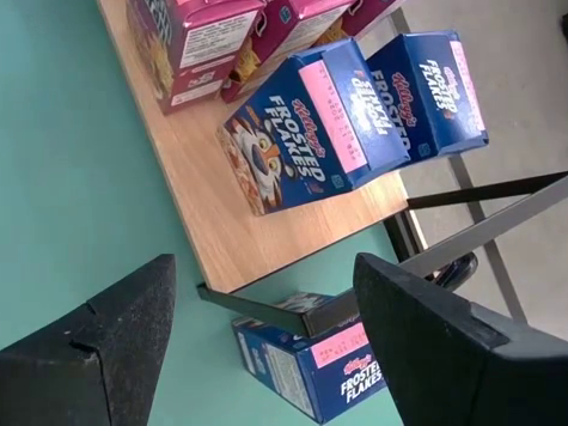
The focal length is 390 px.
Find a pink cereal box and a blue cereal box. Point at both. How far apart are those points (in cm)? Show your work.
Pink cereal box: pixel (297, 18), depth ≈ 19.7 cm
Blue cereal box: pixel (310, 140), depth ≈ 20.4 cm
Offset across the image ≈ 6.2 cm
Depth offset = 20.4 - 19.7 = 0.7 cm
Total distance = √(offset across the image² + depth offset²) = √(6.2² + 0.7²) = 6.2 cm
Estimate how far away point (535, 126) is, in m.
1.823
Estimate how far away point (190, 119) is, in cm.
29.7
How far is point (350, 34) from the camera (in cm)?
25.3
